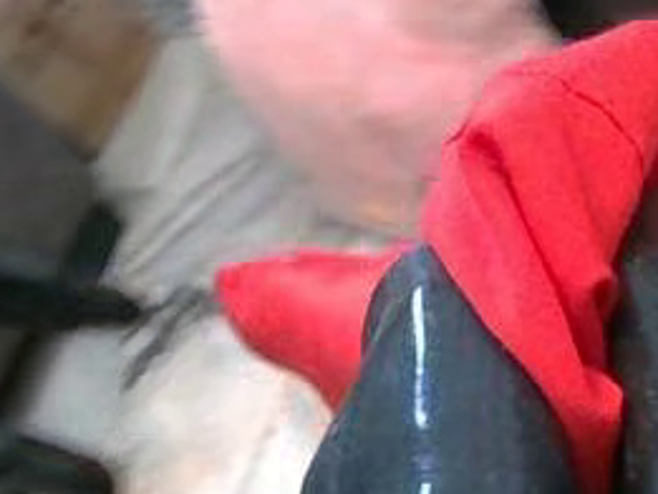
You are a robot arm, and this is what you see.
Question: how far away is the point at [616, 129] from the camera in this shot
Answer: 72 millimeters

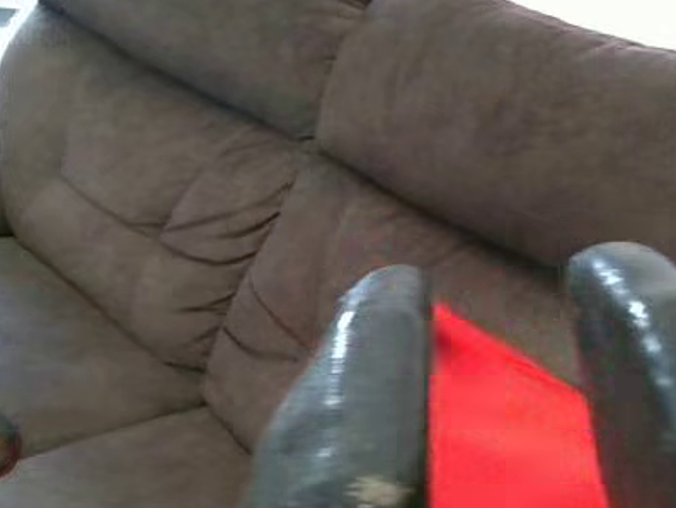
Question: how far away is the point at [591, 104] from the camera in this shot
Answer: 508 millimeters

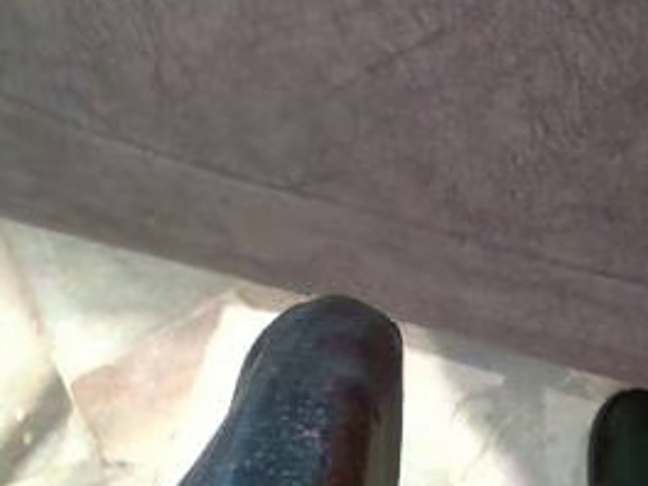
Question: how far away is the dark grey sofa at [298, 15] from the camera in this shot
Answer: 203 millimeters

